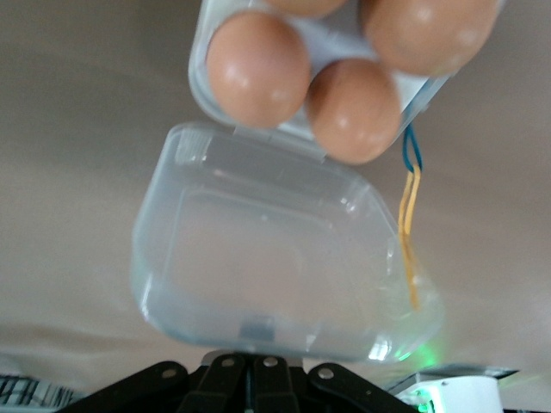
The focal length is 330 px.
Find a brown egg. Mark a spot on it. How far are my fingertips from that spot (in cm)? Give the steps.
Where the fingertips would meet: at (257, 336), depth ≈ 16.4 cm
Brown egg: at (256, 55), depth ≈ 11.0 cm
Forward = object depth - fingertip depth = 11.0 - 16.4 = -5.4 cm
Right of the fingertips ≈ 0.3 cm
Down from the fingertips ≈ -11.4 cm
Total distance = √(forward² + right² + down²) = √((-5.4)² + 0.3² + (-11.4)²) = 12.6 cm
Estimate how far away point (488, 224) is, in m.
0.285
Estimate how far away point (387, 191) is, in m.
0.247
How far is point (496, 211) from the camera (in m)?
0.271
